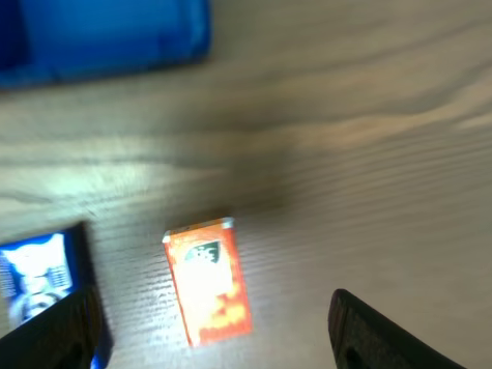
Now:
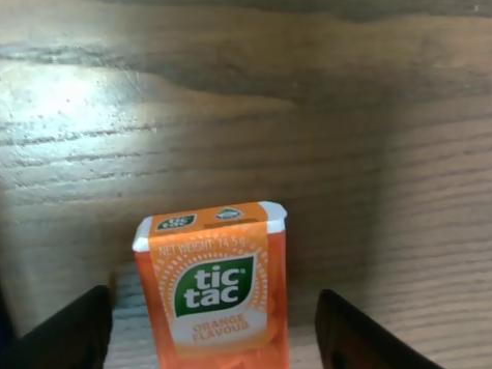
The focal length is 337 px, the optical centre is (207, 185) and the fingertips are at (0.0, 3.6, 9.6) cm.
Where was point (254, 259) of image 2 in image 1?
[219, 242]
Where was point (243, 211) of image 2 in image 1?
[211, 221]
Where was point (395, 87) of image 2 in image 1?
[278, 157]
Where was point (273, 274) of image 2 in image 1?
[226, 247]
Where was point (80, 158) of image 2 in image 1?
[133, 204]
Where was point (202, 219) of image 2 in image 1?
[193, 227]
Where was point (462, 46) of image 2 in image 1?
[305, 137]
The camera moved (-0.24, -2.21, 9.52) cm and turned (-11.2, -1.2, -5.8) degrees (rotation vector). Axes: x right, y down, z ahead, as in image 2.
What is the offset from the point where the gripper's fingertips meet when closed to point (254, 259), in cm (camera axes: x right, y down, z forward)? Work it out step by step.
Same point in image 1: (219, 242)
Lens distortion: small
Without the rotation = (219, 242) rotated by (11.2, 1.2, 5.8) degrees = (223, 177)
Disparity in y = 177 - 259 = -82 px
Pixels from centre = 177 - 185 = -8 px
Depth = (focal length · move down - pixels from centre · move ahead) / disparity = (337 · (-2.21) - (-8) · 9.52) / (-82) = (-744.77 - (-76.16)) / (-82) = -668.61 / (-82) = 8.2 cm
Right of the camera = (x - centre x) · depth / focal length = (254 - 207) · 8.2 / 337 = 1.1 cm
Down from the camera = (y - centre y) · depth / focal length = (259 - 185) · 8.2 / 337 = 1.8 cm
From the fingertips = (right, down, depth) - fingertips = (1.1, 1.8, 8.2) - (0.0, 3.6, 9.6) = (1.1, -1.8, -1.4) cm
Would closing now pinch that exact spot? no
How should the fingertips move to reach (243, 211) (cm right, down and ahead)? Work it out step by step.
Same point in image 1: (211, 221)
Lens distortion: small
Without the rotation = (211, 221) rotated by (11.2, 1.2, 5.8) degrees = (218, 156)
Disparity in y = 156 - 211 = -55 px
Pixels from centre = 156 - 185 = -29 px
Depth = (focal length · move down - pixels from centre · move ahead) / disparity = (337 · (-2.21) - (-29) · 9.52) / (-55) = (-744.77 - (-276.08)) / (-55) = -468.69 / (-55) = 8.5 cm
Right of the camera = (x - centre x) · depth / focal length = (243 - 207) · 8.5 / 337 = 0.9 cm
Down from the camera = (y - centre y) · depth / focal length = (211 - 185) · 8.5 / 337 = 0.7 cm
From the fingertips = (right, down, depth) - fingertips = (0.9, 0.7, 8.5) - (0.0, 3.6, 9.6) = (0.9, -2.9, -1.1) cm
Would closing now pinch that exact spot? no
